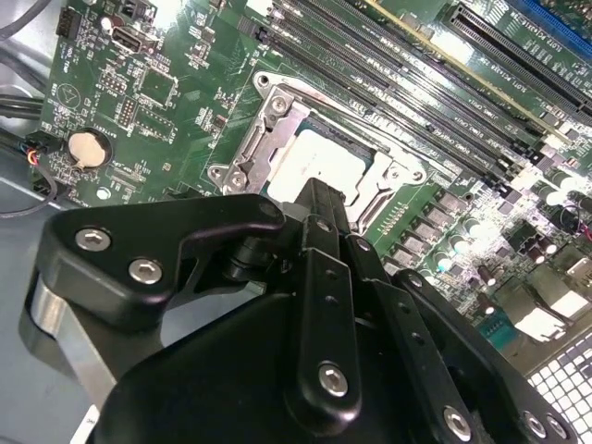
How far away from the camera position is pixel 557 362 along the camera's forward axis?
0.662 ft

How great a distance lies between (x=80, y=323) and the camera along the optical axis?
0.069 meters

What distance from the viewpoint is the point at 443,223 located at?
0.690 ft

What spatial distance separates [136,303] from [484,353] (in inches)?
3.50

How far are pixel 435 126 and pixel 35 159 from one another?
0.205m

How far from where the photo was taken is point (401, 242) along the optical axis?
215mm

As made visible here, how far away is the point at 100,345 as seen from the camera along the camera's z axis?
0.067m

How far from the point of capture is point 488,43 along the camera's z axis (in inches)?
6.26

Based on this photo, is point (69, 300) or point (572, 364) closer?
point (69, 300)

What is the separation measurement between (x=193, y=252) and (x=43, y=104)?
0.541 feet

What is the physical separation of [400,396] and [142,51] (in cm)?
18.5

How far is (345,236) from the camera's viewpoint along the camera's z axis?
133 millimetres

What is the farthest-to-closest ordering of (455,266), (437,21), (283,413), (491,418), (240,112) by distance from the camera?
1. (455,266)
2. (240,112)
3. (437,21)
4. (491,418)
5. (283,413)

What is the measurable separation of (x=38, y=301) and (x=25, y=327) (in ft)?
0.041

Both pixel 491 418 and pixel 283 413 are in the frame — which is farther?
pixel 491 418

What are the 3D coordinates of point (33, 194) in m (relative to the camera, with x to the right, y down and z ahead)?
(-0.152, -0.014, 0.211)

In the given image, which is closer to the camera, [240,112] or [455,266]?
[240,112]

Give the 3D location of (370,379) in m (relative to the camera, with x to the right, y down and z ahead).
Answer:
(0.016, 0.034, 0.078)

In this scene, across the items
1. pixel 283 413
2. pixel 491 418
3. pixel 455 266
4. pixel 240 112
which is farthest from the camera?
pixel 455 266

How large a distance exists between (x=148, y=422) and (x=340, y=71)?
0.539 feet

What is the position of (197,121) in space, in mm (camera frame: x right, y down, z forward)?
(-51, -51, 193)

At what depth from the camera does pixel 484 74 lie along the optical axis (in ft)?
0.566

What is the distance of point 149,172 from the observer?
0.683 ft
